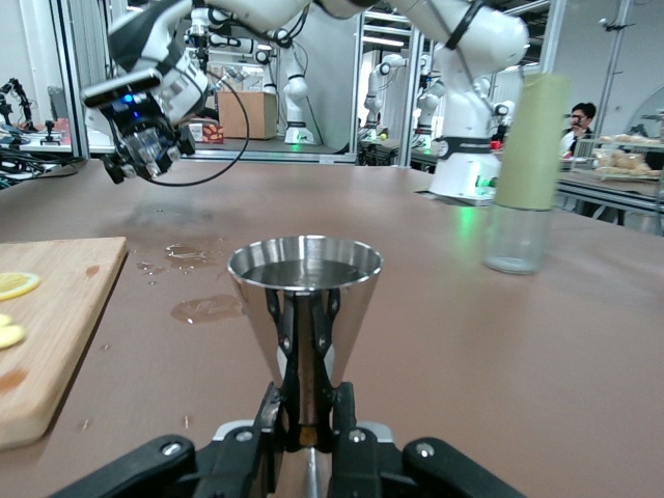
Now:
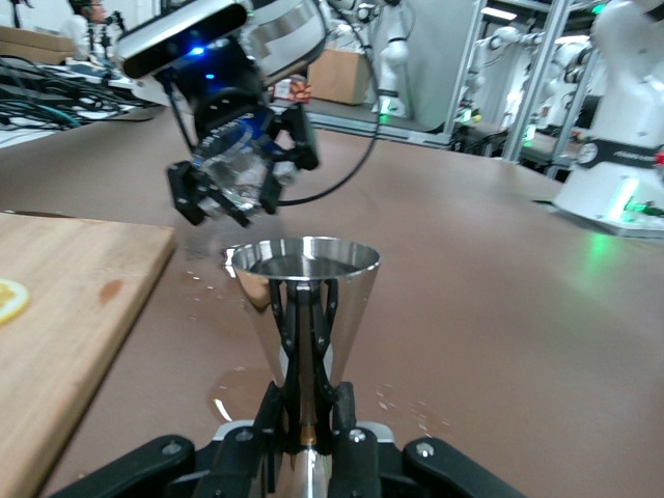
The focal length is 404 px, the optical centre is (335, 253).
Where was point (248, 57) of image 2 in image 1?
[161, 109]
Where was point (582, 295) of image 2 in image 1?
[432, 241]
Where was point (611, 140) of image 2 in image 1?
[455, 136]
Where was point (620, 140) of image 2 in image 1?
[461, 135]
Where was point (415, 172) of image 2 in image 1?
[319, 184]
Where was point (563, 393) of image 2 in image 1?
[399, 287]
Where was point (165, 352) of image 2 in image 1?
[138, 299]
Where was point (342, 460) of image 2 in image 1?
on the gripper
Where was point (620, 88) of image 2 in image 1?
[453, 98]
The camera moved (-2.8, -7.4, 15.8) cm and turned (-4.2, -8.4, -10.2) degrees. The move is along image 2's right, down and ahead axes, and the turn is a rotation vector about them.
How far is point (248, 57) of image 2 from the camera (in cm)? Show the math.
Same point in image 1: (161, 109)
Lens distortion: small
Without the rotation = (161, 109) rotated by (4.2, 8.4, 10.2) degrees = (253, 59)
Shift in x = 253 − 248 = 5 px, too small to triangulate
Depth by eye ≈ 33.3 cm
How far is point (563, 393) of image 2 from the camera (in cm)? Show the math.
Same point in image 1: (399, 287)
Lens distortion: small
Without the rotation = (399, 287) rotated by (4.2, 8.4, 10.2) degrees = (456, 275)
Shift in y = 275 − 393 = -118 px
Pixels from centre = 275 − 253 = 22 px
Depth = (focal length × move down − pixels from centre × move ahead) / shift = (404 × (-7.4) − 22 × 15.8) / (-118) = (-2989.6 − 347.6) / (-118) = -3337.2 / (-118) = 28.3 cm
